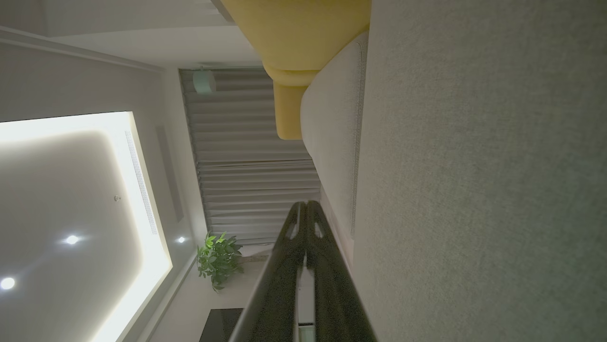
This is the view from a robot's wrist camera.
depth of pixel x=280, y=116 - 281.1 centimetres
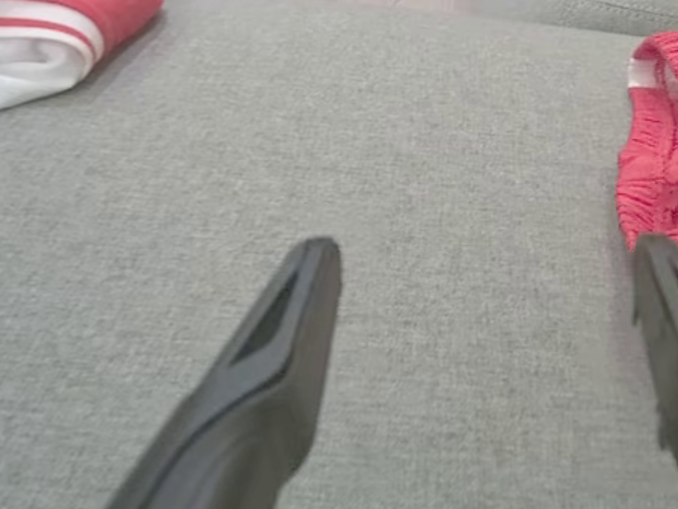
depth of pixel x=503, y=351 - 19.7 centimetres
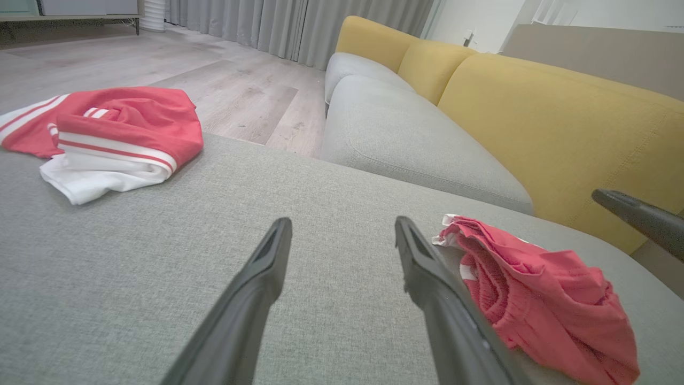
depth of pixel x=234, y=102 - 152.9 centimetres
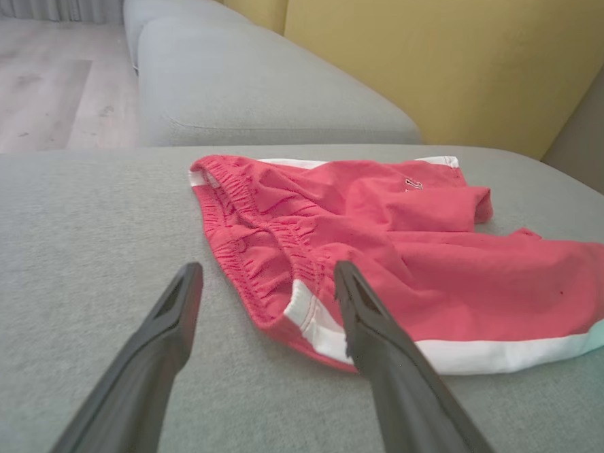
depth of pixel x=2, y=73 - 147.3 centimetres
